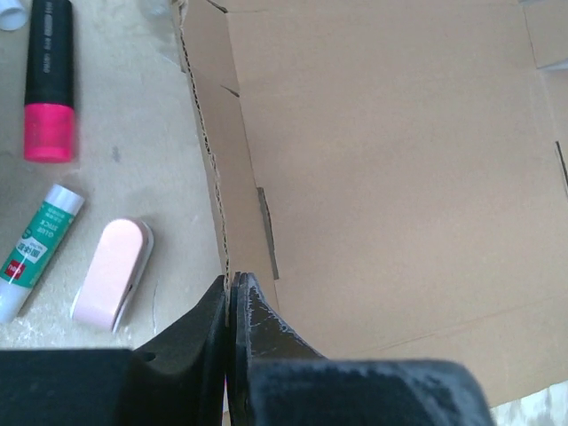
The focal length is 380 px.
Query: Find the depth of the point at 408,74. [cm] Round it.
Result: 29
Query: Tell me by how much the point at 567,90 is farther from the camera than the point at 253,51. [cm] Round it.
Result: 6
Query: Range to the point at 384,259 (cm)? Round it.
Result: 27
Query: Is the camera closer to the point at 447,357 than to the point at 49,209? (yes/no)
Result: No.
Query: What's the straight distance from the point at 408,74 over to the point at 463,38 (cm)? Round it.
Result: 6
